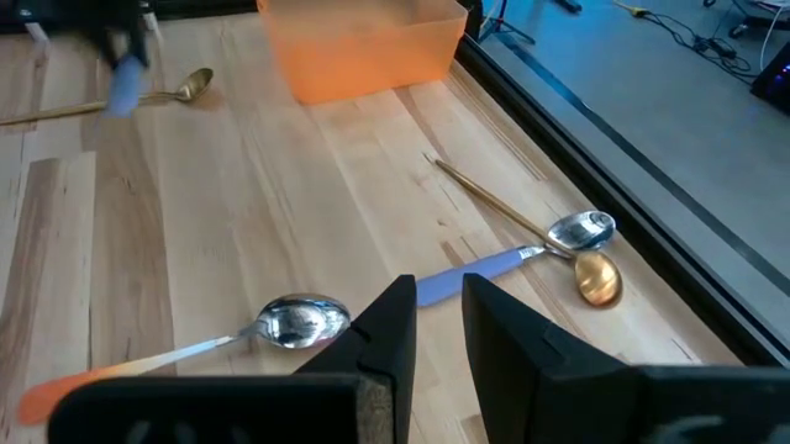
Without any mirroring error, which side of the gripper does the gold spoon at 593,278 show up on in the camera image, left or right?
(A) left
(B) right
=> B
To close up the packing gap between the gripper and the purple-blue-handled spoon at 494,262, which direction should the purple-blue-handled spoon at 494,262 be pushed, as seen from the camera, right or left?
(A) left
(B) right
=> A
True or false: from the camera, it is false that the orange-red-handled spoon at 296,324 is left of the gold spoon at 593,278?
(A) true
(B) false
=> B
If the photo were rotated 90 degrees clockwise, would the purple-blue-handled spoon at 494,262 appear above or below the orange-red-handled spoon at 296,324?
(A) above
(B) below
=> B
